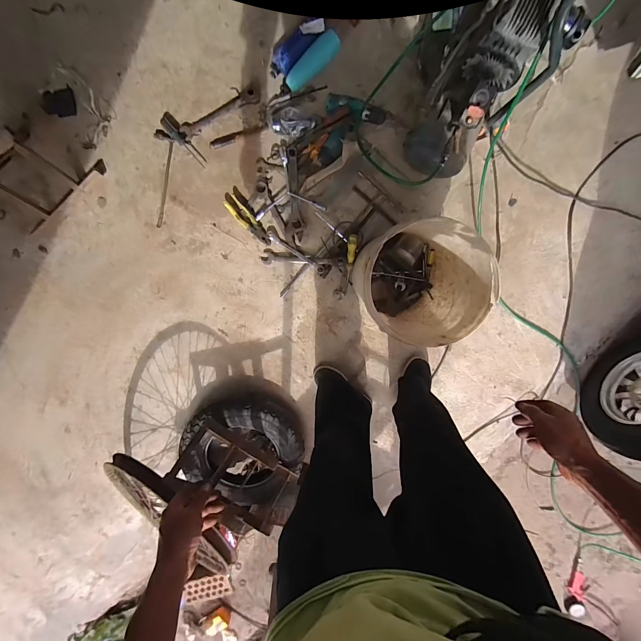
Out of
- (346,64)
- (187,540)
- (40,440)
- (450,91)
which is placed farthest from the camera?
(40,440)

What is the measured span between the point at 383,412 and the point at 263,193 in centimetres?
89.2

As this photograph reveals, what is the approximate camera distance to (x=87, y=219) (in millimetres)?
1087

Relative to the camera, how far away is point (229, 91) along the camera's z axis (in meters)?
1.062

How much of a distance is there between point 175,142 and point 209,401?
34.89 inches

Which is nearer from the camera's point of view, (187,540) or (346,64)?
(187,540)

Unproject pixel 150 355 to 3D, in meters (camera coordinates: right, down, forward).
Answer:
(-0.601, 0.124, 1.123)

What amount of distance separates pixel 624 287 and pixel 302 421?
4.110ft

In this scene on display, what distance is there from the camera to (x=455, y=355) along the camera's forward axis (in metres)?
1.157

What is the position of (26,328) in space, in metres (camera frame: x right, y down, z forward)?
(-1.043, 0.029, 1.129)

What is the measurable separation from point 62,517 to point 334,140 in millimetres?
1689

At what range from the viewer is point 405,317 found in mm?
1033

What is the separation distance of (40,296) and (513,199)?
164.8cm

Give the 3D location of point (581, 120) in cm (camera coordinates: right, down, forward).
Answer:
(84.5, -64.7, 102.9)

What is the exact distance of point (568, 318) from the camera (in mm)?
1142

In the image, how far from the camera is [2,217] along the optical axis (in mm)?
1158

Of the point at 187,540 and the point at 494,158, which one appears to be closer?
the point at 187,540

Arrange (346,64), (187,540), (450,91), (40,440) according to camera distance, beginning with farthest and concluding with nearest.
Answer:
(40,440) → (346,64) → (450,91) → (187,540)

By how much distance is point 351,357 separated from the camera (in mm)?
1141

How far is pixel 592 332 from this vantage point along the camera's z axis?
118.1cm

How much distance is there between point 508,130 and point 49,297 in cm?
164.1

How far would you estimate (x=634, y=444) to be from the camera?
1.013m

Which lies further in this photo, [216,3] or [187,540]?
[216,3]
